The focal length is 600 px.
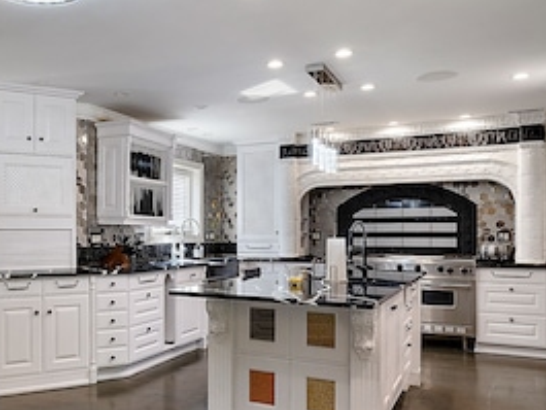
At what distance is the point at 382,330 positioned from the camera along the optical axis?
12.3 feet

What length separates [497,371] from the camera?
19.8ft

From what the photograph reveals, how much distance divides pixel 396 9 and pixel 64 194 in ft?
10.2

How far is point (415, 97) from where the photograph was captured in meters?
6.23

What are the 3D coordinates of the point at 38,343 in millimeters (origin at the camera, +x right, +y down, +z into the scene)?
(-1937, 1143, 4585)

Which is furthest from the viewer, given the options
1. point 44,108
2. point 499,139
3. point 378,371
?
point 499,139

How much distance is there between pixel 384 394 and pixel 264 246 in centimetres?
451

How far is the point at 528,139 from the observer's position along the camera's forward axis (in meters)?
7.09

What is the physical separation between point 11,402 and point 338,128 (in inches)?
201

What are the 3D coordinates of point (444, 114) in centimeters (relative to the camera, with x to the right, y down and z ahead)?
(177, -98, 717)

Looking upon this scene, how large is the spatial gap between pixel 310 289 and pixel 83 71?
247 cm

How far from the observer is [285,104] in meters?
6.22

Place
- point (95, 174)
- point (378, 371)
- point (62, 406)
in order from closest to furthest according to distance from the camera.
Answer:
point (378, 371) < point (62, 406) < point (95, 174)

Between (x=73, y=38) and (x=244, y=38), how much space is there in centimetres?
114

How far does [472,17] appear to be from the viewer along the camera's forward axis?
4.05 metres

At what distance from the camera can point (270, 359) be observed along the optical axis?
3.73 meters

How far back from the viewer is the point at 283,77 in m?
5.17

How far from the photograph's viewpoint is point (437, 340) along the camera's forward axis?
7467mm

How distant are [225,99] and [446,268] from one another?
10.4 feet

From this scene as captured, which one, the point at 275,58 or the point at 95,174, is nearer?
the point at 275,58

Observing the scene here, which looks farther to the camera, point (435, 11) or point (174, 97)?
point (174, 97)

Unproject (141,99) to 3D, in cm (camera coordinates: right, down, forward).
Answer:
(-131, -103, 574)

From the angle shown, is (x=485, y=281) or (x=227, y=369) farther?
(x=485, y=281)
